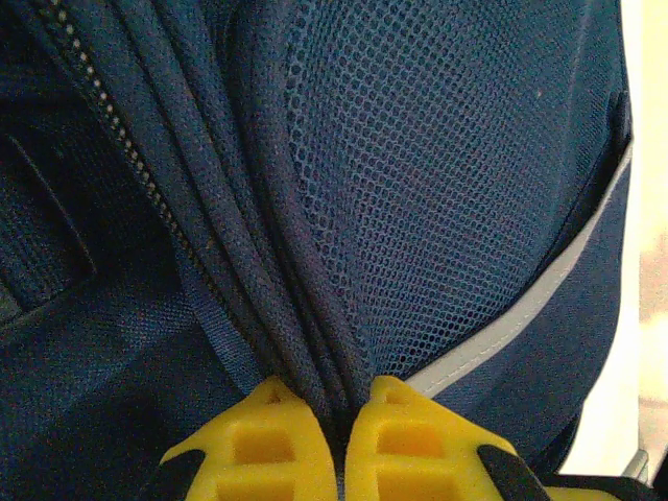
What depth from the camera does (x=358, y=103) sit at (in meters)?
0.087

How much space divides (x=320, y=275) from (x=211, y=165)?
0.028m

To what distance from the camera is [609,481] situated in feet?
0.421

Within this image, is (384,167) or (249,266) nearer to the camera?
(249,266)

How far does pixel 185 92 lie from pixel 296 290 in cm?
3.9

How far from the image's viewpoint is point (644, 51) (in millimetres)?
522

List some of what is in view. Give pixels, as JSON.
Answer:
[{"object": "blue mesh panel", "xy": [438, 188]}]

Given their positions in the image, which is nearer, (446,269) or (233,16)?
(233,16)

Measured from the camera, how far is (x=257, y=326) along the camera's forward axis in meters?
0.078

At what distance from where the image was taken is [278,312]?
7.5 cm

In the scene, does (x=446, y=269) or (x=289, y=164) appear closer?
(x=289, y=164)

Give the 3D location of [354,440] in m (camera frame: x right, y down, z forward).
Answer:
(0.003, 0.031, 0.065)

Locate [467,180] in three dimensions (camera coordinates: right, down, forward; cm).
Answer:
(3.7, -2.0, 11.5)

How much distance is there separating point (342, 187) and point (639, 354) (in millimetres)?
674

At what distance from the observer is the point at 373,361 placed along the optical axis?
0.090 metres

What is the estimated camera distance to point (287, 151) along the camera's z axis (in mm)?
72

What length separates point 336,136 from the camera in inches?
3.27

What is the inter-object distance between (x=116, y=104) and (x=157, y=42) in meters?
0.011
